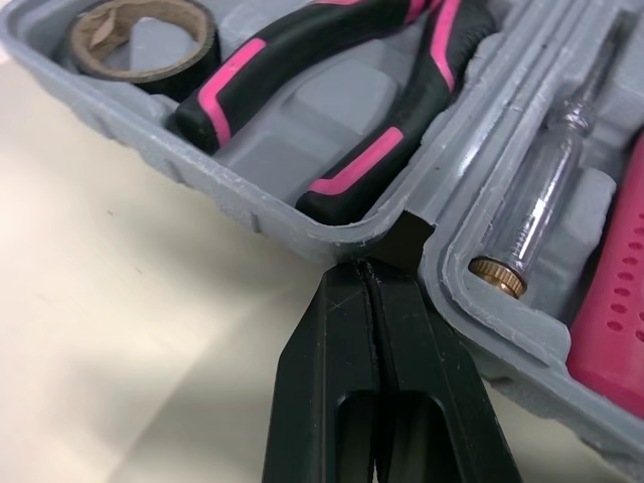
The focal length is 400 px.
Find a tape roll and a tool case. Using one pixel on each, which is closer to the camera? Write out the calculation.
Tape roll: pixel (102, 29), depth ≈ 11.5 cm
Tool case: pixel (453, 186), depth ≈ 9.2 cm
Comparison: 9.2 < 11.5
Closer: tool case
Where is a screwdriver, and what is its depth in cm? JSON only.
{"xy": [517, 231], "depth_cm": 9.7}
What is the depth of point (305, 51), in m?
0.117
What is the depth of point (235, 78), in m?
0.104
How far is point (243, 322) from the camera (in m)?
0.094
